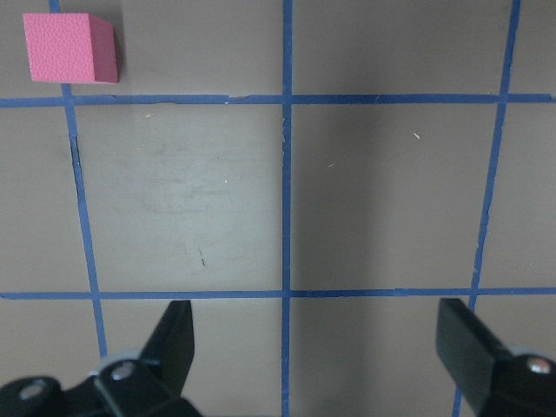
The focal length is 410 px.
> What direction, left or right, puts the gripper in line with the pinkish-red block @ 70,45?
left
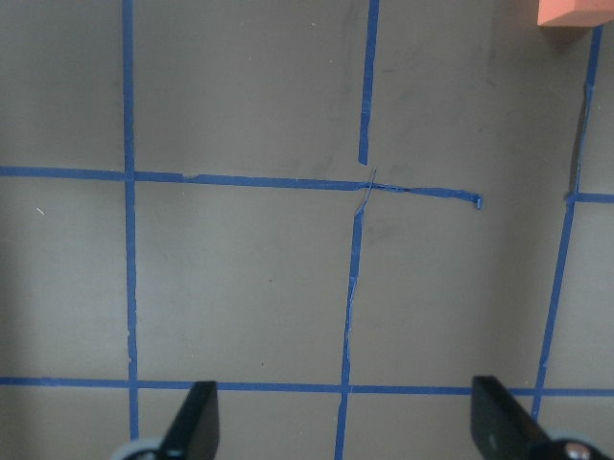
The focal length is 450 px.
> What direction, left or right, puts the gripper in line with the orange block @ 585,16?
right
